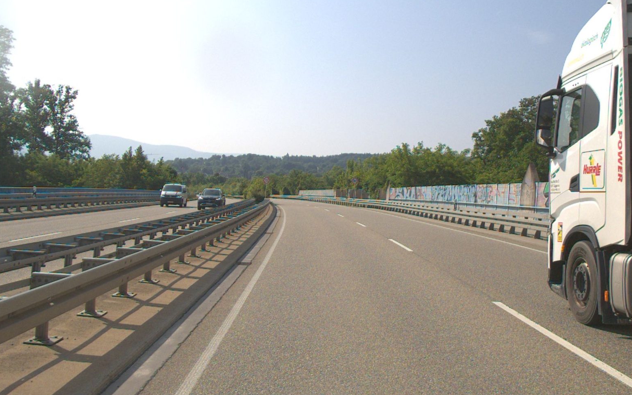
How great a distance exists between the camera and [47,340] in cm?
609

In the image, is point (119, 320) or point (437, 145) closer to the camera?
point (119, 320)

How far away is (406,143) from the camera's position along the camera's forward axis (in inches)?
2660

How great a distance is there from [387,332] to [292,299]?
2.48 metres

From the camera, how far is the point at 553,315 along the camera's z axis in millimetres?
8442

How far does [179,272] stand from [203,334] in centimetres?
456

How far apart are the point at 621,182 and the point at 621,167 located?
16 cm

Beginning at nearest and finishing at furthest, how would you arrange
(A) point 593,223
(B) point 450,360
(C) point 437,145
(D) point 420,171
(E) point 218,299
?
(B) point 450,360 < (A) point 593,223 < (E) point 218,299 < (D) point 420,171 < (C) point 437,145

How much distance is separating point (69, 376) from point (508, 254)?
13381mm

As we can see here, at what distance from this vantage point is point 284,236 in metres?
22.1

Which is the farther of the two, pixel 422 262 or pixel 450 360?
pixel 422 262

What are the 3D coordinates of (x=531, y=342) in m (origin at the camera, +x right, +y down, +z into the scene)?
(2.27, 1.46, 6.91)

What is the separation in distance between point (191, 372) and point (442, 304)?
4472 millimetres

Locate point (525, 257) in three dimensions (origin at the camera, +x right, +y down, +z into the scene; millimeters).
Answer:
(5131, 1401, 15993)

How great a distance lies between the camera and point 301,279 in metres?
11.7

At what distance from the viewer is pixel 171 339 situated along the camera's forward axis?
682 cm

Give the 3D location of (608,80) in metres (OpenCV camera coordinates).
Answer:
(3.39, -1.29, 7.53)

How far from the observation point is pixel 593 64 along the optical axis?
25.6ft

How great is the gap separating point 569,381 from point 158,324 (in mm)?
4231

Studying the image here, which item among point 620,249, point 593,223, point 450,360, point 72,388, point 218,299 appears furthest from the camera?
point 218,299

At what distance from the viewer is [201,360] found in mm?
6090

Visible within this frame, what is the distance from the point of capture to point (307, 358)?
6.12m

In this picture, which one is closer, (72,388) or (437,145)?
(72,388)
